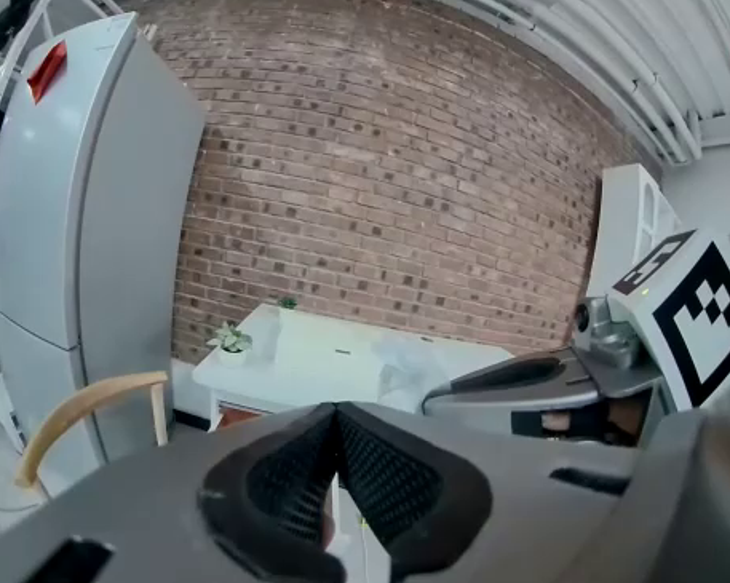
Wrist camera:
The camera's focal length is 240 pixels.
point [305, 171] or point [480, 181] in front = point [305, 171]
point [414, 265] distance from viewpoint (meters) = 1.080
camera-to-point [403, 326] distance (meters) = 1.125
distance between point [542, 344] and point [305, 171] (meters) = 1.608
straight-line distance point [176, 401] to point [404, 396] (meters) = 1.368
point [480, 181] → point [403, 326] length (meters) = 0.787
point [176, 401] distance from viewpoint (meters) = 0.960
relative depth point [542, 344] wrt point [404, 396] (meters) = 1.169
